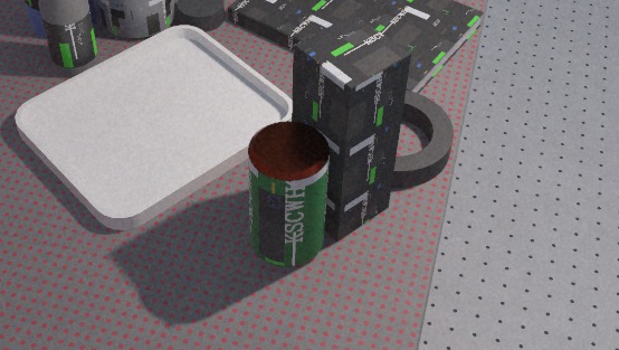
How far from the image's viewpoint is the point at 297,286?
2.482 ft

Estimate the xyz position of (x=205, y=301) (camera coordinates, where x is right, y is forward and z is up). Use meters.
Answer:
(-0.089, 0.743, -0.108)

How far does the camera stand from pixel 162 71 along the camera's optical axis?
935mm

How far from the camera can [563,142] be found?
182.7cm

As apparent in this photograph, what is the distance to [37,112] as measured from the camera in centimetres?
88.6

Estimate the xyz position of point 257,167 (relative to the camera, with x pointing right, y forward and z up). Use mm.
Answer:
(-41, 688, 6)

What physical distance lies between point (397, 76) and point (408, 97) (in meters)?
0.202

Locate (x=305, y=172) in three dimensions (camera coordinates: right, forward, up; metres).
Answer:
(-0.003, 0.683, 0.002)

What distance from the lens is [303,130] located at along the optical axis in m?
0.712

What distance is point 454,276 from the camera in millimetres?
1591

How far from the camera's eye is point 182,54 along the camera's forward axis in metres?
0.954

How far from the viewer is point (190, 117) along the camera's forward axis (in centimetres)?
88.7

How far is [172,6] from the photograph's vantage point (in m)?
0.979
